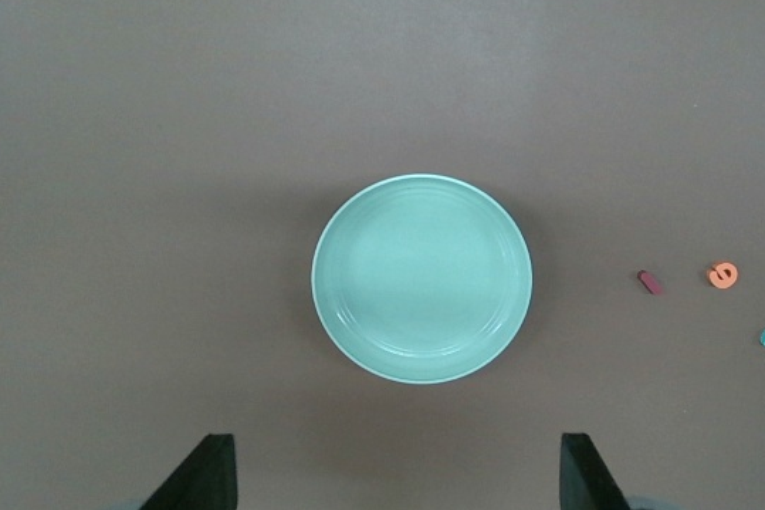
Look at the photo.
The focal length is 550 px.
The gripper's remaining advance to be level with the green plate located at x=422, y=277 is thirty-five centimetres.
